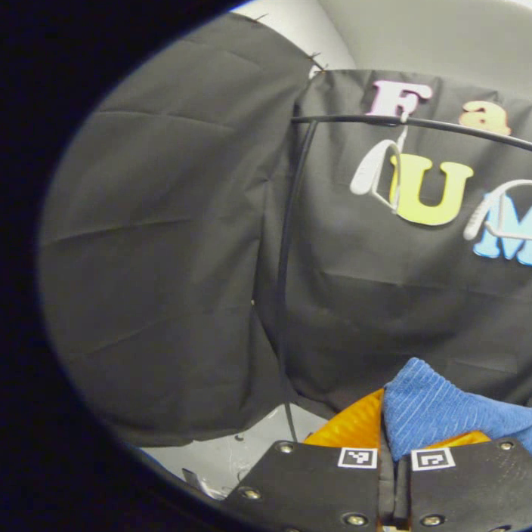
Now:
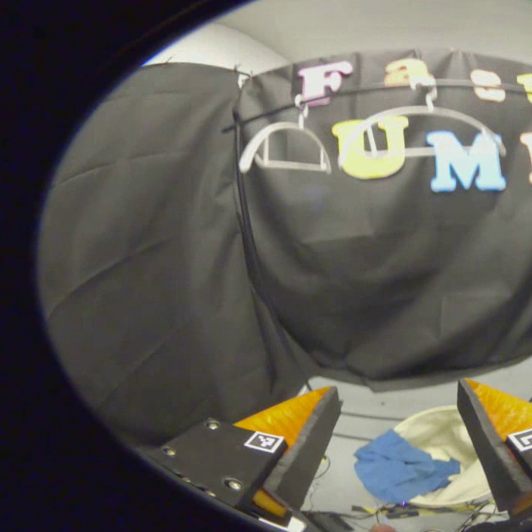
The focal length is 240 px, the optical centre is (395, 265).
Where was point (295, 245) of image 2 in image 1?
[314, 270]
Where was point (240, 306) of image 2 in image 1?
[234, 317]
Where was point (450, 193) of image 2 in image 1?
[491, 260]
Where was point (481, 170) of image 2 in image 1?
[527, 243]
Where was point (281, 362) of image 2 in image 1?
[259, 381]
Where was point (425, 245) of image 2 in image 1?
[450, 306]
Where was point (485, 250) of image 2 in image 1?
[506, 323]
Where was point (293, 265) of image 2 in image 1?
[305, 291]
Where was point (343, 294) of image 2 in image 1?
[348, 335]
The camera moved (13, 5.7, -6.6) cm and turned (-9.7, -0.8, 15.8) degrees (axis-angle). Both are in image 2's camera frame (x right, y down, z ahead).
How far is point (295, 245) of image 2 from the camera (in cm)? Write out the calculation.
Same point in image 1: (314, 270)
Lens distortion: too large to triangulate
Estimated depth ≈ 100.2 cm
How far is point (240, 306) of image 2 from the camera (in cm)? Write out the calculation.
Same point in image 1: (234, 317)
Lens distortion: too large to triangulate
Estimated depth ≈ 92.6 cm
